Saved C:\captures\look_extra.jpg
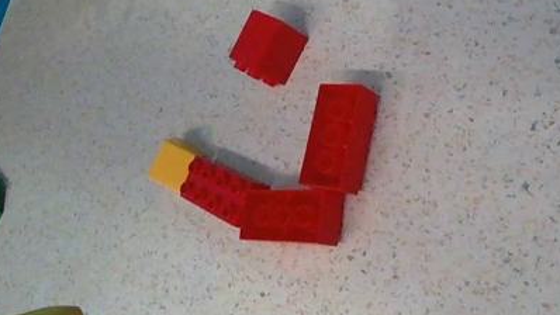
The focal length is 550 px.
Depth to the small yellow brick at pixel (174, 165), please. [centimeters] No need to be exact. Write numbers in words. forty centimetres
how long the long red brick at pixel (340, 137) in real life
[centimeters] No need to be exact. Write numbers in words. six centimetres
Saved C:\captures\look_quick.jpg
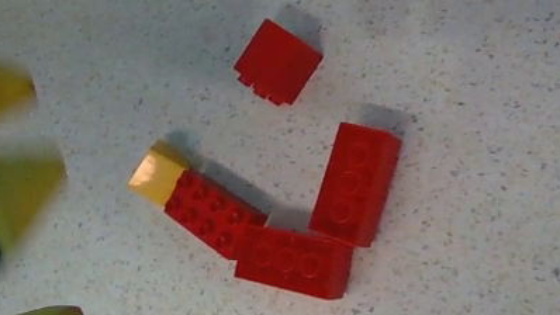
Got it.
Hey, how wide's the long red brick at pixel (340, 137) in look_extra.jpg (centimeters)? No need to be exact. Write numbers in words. four centimetres
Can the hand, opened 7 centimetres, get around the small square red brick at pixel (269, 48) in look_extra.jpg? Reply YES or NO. YES
